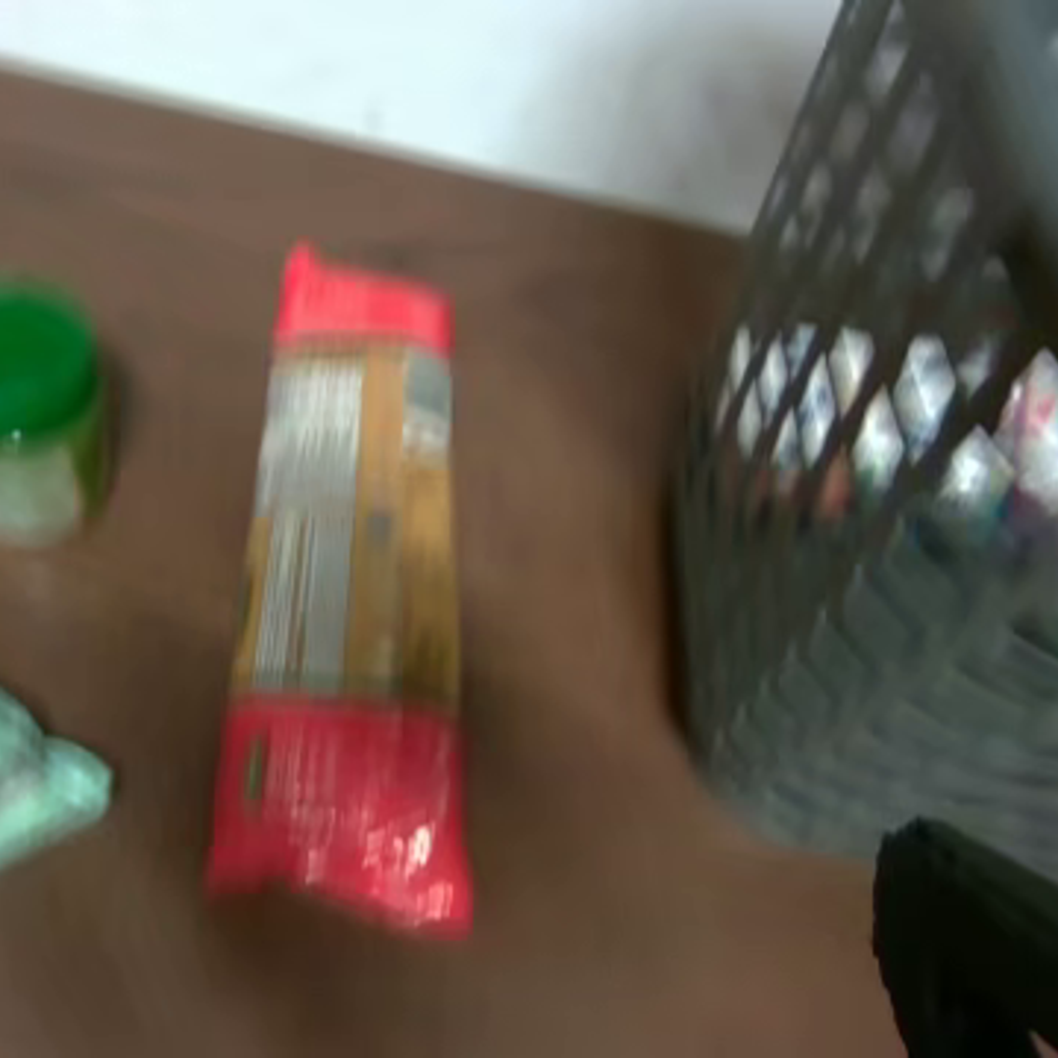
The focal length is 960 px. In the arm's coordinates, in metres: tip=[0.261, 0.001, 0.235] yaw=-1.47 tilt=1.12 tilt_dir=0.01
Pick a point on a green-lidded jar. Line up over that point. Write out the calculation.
Green-lidded jar: pixel (1, 342)
Spot straight below the gripper: below the image
Error right in the image ≈ -0.122 m
Error up in the image ≈ 0.234 m
Image right, in the arm's axes = (cos(yaw), sin(yaw)) = (cos(-1.47), sin(-1.47)) = (0.101, -0.995)
Image up, in the arm's axes = (-sin(yaw), cos(yaw)) = (0.995, 0.101)
Move = error right · image right + error up · image up = -0.122 · (0.101, -0.995) + 0.234 · (0.995, 0.101) = (0.221, 0.145) m
New position = tip + move = (0.261, 0.001) + (0.221, 0.145) = (0.482, 0.146) m
Distance to move = √(0.221² + 0.145²) = 0.264 m
Lined up to begin with (within 0.02 m)? 0.264 ≥ 0.02, so no
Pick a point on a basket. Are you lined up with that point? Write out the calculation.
Basket: pixel (1006, 524)
Spot straight below the gripper: below the image
Error right in the image ≈ 0.137 m
Error up in the image ≈ 0.094 m
Image right, in the arm's axes = (cos(yaw), sin(yaw)) = (cos(-1.47), sin(-1.47)) = (0.101, -0.995)
Image up, in the arm's axes = (-sin(yaw), cos(yaw)) = (0.995, 0.101)
Move = error right · image right + error up · image up = 0.137 · (0.101, -0.995) + 0.094 · (0.995, 0.101) = (0.107, -0.127) m
New position = tip + move = (0.261, 0.001) + (0.107, -0.127) = (0.368, -0.126) m
Distance to move = √(0.107² + (-0.127)²) = 0.166 m
Lined up (within 0.02 m)? 0.166 ≥ 0.02, so no
